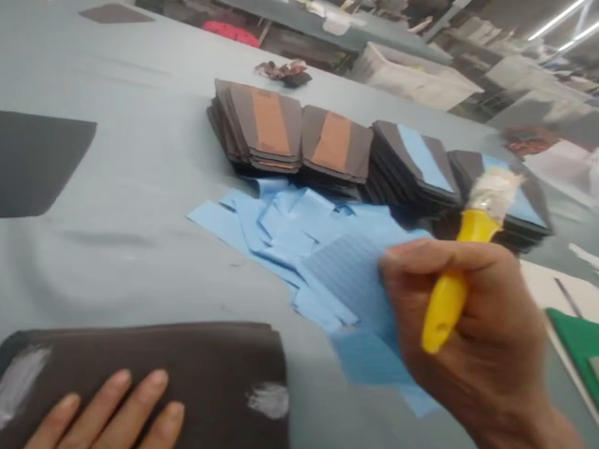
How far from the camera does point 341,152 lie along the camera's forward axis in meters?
0.46

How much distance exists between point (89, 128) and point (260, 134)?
0.25 m

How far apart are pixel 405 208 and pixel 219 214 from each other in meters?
0.29

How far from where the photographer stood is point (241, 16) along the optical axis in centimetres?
256.2

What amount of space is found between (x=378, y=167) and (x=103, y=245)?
0.46 metres

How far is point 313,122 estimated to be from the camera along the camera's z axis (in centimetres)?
49.5

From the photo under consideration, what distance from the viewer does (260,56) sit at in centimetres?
78.4

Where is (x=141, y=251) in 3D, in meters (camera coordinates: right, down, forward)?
(-0.163, 0.040, 0.291)

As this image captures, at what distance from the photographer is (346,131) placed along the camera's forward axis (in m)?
0.52

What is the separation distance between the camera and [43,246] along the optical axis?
9.45 inches

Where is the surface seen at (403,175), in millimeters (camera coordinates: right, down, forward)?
(152, -103, 501)

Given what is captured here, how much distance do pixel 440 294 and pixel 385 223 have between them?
0.940 ft

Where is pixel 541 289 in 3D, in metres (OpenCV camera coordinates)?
(0.359, 0.123, 0.615)

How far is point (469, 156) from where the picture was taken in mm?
623

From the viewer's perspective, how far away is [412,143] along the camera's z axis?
1.871ft

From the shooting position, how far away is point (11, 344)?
0.19 meters

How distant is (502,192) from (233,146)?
1.008 feet

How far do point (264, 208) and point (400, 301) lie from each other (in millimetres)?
247
